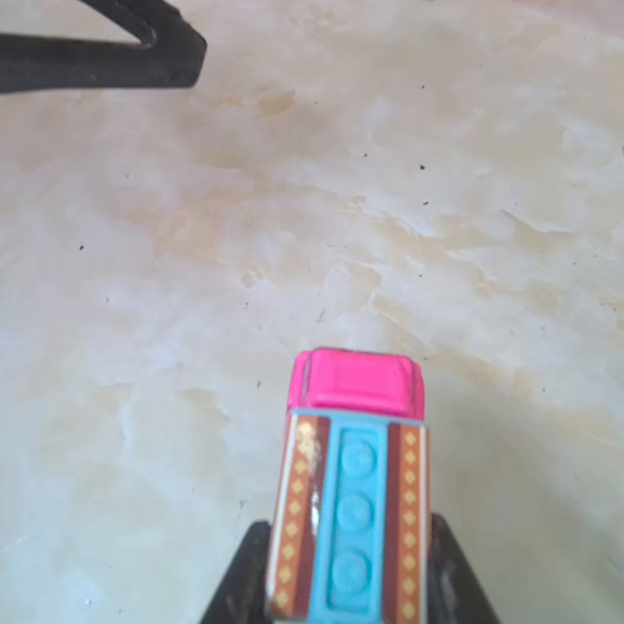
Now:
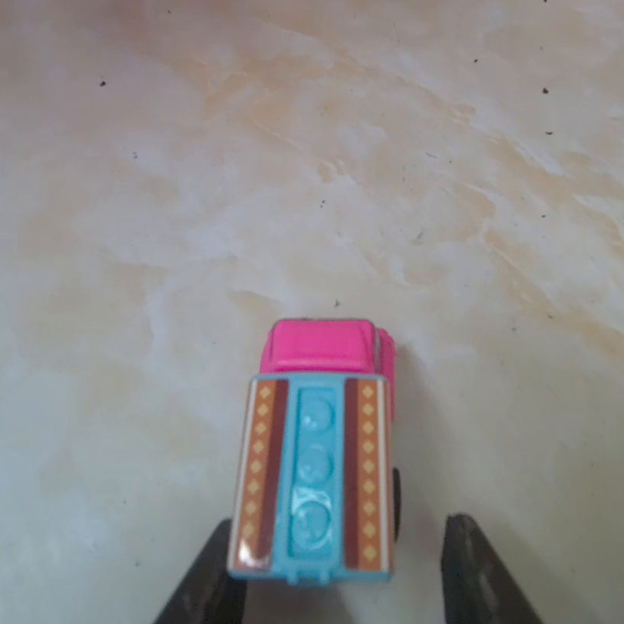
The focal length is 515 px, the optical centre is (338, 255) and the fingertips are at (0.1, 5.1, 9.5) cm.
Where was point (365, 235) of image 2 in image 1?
[279, 323]
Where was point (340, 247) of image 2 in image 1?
[260, 337]
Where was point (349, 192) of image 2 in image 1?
[266, 291]
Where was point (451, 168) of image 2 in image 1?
[346, 252]
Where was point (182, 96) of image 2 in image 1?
[139, 243]
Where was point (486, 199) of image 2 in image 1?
[374, 272]
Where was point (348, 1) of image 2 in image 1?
[263, 131]
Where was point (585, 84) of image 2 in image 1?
[456, 153]
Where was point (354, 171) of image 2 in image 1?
[270, 272]
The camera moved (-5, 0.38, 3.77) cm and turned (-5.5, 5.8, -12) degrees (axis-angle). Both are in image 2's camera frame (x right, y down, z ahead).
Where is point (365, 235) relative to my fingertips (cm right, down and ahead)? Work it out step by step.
Same point in image 1: (279, 323)
Lens distortion: small
With the camera's turn undone = (279, 323) rotated by (5.5, -5.8, 12) degrees = (218, 255)
Shift in x = 218 - 365 = -147 px
Pixels from centre = 218 - 338 = -120 px
Depth = (focal length * move right - pixels from centre * move ahead) / shift = (515 * (-5) - (-120) * 3.77) / (-147) = (-2575 - (-452.4)) / (-147) = -2122.6 / (-147) = 14.4 cm
Right of the camera = (x - centre x) * depth / focal length = (365 - 338) * 14.4 / 515 = 0.8 cm
Down from the camera = (y - centre y) * depth / focal length = (235 - 255) * 14.4 / 515 = -0.6 cm
Offset = (right, down, depth) - fingertips = (0.8, -0.6, 14.4) - (0.1, 5.1, 9.5) = (0.7, -5.7, 4.9) cm
Between the fingers? no
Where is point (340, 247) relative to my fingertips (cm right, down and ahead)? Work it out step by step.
Same point in image 1: (260, 337)
Lens distortion: small
With the camera's turn undone = (260, 337) rotated by (5.5, -5.8, 12) degrees = (196, 265)
Shift in x = 196 - 340 = -144 px
Pixels from centre = 196 - 338 = -142 px
Depth = (focal length * move right - pixels from centre * move ahead) / shift = (515 * (-5) - (-142) * 3.77) / (-144) = (-2575 - (-535.34)) / (-144) = -2039.66 / (-144) = 14.2 cm
Right of the camera = (x - centre x) * depth / focal length = (340 - 338) * 14.2 / 515 = 0.1 cm
Down from the camera = (y - centre y) * depth / focal length = (247 - 255) * 14.2 / 515 = -0.2 cm
Offset = (right, down, depth) - fingertips = (0.1, -0.2, 14.2) - (0.1, 5.1, 9.5) = (0.0, -5.3, 4.7) cm
Between the fingers? no
